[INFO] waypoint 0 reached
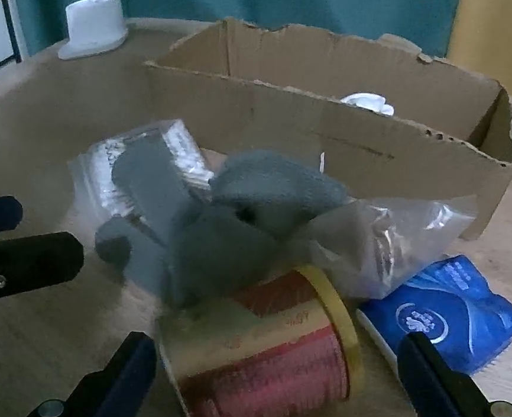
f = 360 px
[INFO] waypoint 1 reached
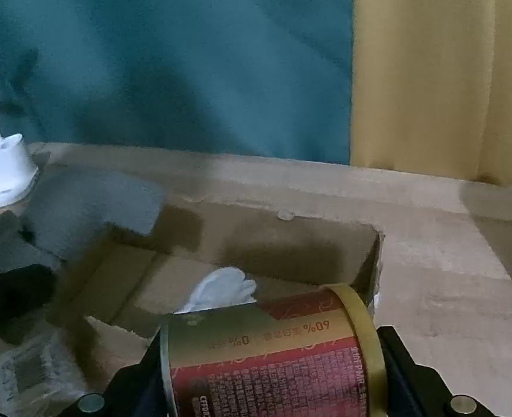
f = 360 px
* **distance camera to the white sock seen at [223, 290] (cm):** 24.8
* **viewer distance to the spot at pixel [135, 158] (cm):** 51.5
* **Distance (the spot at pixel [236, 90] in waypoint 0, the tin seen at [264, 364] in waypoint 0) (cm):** 16.6
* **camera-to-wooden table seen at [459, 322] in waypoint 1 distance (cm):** 23.9
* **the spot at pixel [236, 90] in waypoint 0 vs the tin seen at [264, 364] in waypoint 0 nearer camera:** tin seen at [264, 364] in waypoint 0
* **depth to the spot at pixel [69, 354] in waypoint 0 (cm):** 15.3
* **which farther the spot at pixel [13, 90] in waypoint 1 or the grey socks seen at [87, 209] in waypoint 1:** spot at pixel [13, 90] in waypoint 1
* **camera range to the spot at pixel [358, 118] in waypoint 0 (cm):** 18.7
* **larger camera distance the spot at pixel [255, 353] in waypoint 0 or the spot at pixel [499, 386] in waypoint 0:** spot at pixel [499, 386] in waypoint 0
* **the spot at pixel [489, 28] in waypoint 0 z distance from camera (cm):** 34.4
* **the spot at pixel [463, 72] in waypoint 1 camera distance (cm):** 30.8
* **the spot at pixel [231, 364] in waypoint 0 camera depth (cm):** 10.2
